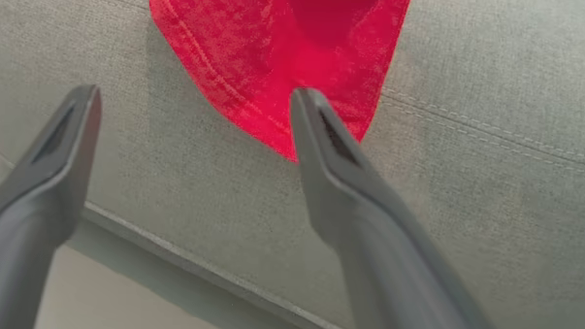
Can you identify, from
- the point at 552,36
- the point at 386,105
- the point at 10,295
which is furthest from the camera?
the point at 552,36

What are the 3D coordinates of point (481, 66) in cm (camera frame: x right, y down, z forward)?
(11.9, -6.4, 32.7)

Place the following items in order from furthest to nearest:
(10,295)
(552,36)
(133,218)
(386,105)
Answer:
1. (133,218)
2. (552,36)
3. (386,105)
4. (10,295)

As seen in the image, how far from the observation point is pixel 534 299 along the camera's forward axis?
355 mm

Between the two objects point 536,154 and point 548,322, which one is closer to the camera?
point 536,154

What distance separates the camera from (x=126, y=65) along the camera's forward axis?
319mm

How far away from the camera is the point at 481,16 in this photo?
351 mm

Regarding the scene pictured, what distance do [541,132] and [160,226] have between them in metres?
0.286

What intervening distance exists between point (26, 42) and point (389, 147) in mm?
277

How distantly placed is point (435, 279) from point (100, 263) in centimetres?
51.7

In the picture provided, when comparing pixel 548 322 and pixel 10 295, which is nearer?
pixel 10 295

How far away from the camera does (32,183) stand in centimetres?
7.0

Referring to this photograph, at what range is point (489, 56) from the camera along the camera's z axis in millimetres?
331

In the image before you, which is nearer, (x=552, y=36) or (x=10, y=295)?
(x=10, y=295)

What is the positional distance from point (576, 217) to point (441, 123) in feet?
0.309

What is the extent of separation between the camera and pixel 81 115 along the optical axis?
8.6 centimetres

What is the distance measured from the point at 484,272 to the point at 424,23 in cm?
16.4

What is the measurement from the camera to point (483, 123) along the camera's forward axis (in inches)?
12.52

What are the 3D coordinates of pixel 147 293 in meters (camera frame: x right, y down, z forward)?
(-0.154, 0.139, 0.519)

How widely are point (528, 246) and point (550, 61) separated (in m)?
0.120

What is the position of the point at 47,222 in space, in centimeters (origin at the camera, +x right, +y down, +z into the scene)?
(-3.9, 1.0, 7.2)

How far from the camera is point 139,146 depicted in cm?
35.1

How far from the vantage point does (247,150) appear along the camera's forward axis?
12.89 inches
